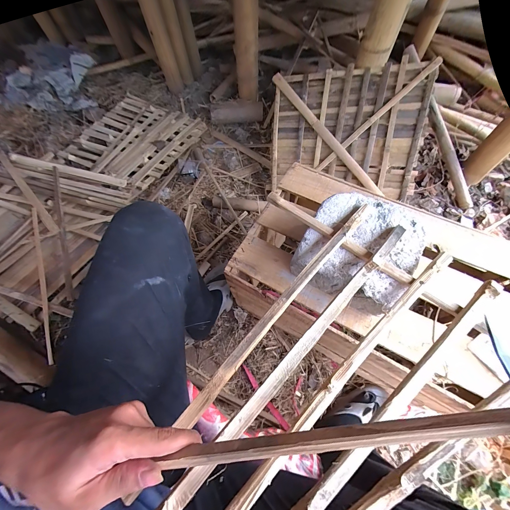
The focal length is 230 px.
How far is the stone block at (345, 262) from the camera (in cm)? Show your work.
Edges: (304, 234), (407, 288)
True size ≈ 22.8 cm
Apparent size = sqrt((407 - 304)^2 + (288 - 234)^2) = 116 px
Distance from the camera = focal length * true size / apparent size = 230 * 22.8 / 116 = 45.2 cm
